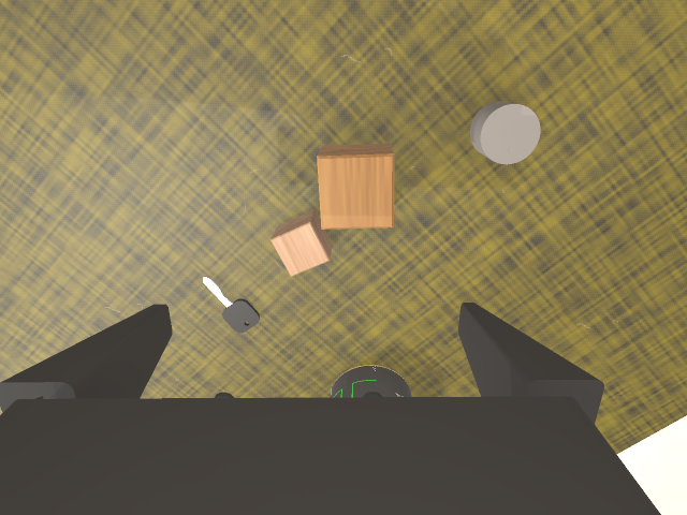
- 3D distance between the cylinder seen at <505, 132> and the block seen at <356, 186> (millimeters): 90
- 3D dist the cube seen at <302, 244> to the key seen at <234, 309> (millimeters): 88
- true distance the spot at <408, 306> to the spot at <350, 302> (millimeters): 43
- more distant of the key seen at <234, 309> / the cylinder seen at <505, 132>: key
